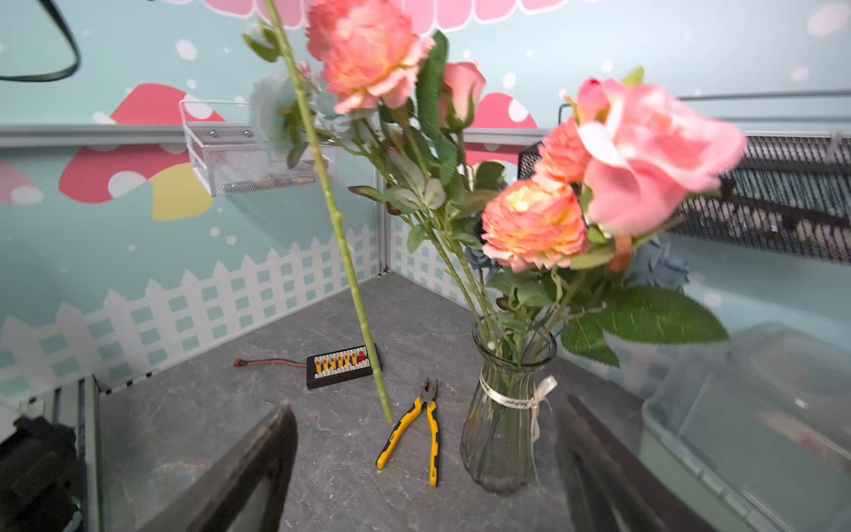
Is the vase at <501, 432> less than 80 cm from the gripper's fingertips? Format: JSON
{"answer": true}
